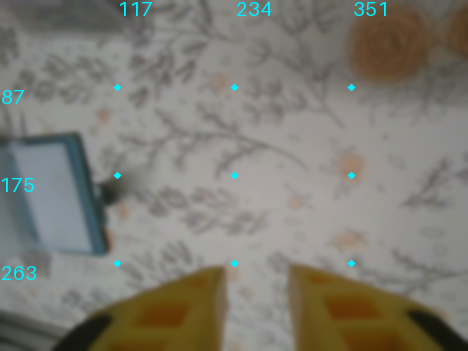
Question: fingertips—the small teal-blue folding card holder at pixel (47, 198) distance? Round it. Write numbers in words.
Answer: nine inches

